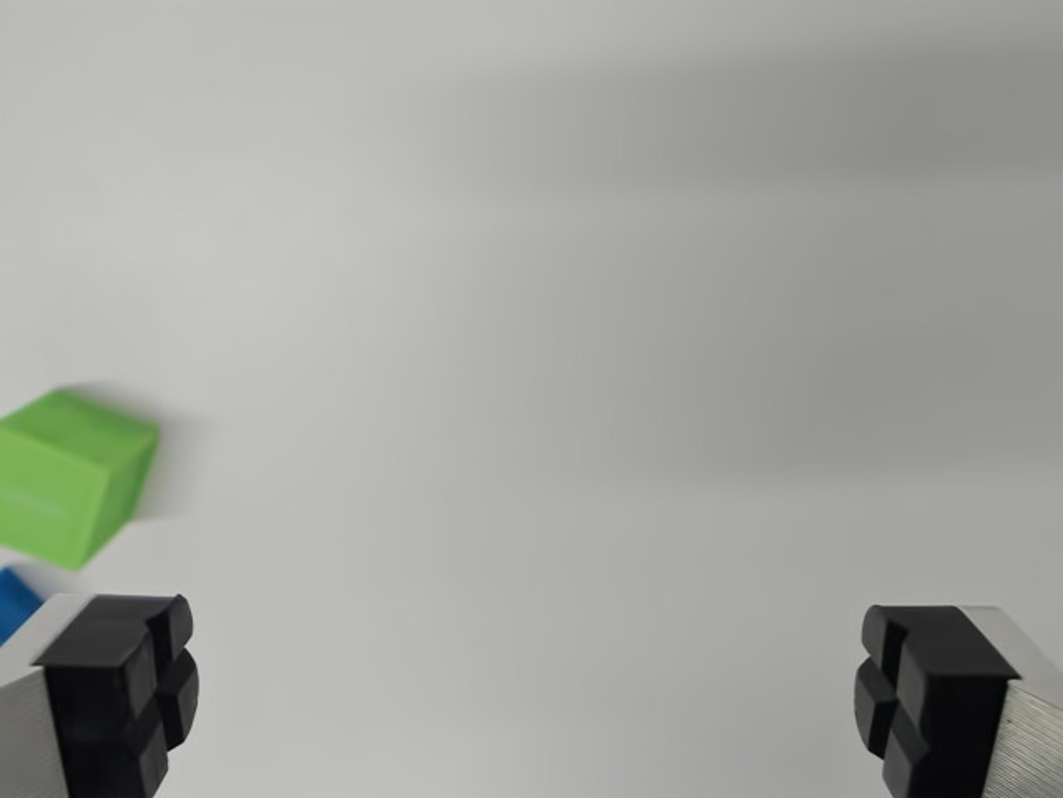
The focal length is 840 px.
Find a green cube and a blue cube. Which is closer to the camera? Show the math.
Green cube: at (70, 474), depth ≈ 36.5 cm
Blue cube: at (17, 599), depth ≈ 43.0 cm
Depths: 36.5 < 43.0
Answer: green cube
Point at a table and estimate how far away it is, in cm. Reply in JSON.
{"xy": [631, 333], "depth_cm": 40.3}
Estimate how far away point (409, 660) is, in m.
0.46
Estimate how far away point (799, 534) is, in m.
0.43
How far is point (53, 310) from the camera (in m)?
0.40
